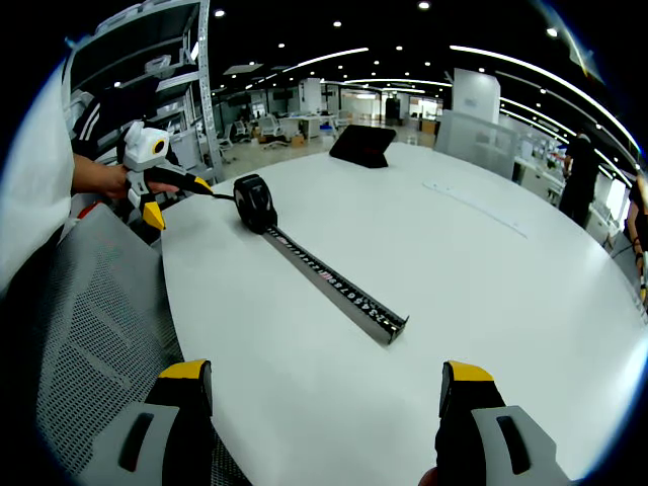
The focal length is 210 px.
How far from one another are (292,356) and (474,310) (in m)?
0.202

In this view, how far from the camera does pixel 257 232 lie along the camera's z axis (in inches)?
12.70

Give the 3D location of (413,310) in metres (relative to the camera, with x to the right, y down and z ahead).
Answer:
(0.091, 0.055, 0.206)

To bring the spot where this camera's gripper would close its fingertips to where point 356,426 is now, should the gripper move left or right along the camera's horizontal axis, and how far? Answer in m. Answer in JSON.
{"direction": "right", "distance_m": 0.019}

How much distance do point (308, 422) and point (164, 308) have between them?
0.246 m

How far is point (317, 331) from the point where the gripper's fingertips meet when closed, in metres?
0.070

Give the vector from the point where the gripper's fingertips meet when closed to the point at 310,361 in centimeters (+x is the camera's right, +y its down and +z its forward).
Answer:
(-1.8, 2.9, 4.5)

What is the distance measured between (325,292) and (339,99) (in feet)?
20.711

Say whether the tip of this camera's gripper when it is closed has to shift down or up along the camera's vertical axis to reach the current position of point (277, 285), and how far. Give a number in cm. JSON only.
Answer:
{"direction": "up", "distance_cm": 3.0}

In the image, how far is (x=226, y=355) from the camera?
6.73 inches

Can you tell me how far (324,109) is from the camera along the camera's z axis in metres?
4.794

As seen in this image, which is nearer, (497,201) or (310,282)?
(310,282)

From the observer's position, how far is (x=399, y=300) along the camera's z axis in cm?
21.7

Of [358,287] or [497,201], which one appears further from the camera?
[497,201]

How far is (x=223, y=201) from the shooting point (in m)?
0.435

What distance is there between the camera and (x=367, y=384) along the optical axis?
0.152 m

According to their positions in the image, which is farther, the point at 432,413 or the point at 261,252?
the point at 261,252

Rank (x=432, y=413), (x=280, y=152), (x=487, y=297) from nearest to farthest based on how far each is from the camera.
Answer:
1. (x=432, y=413)
2. (x=487, y=297)
3. (x=280, y=152)

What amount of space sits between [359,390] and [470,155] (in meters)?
1.238

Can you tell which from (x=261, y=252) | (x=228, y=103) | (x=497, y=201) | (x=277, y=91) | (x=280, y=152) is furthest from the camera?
(x=277, y=91)

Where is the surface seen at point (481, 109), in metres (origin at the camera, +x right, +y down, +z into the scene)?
(3.508, -3.343, 3.002)

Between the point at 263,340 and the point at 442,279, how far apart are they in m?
0.214

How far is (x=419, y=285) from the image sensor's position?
0.760 feet

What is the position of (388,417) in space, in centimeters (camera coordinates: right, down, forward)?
(4.8, 12.5, 12.8)

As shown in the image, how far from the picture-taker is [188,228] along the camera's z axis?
360 millimetres

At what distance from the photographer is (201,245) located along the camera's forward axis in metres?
0.310

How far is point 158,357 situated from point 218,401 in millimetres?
95
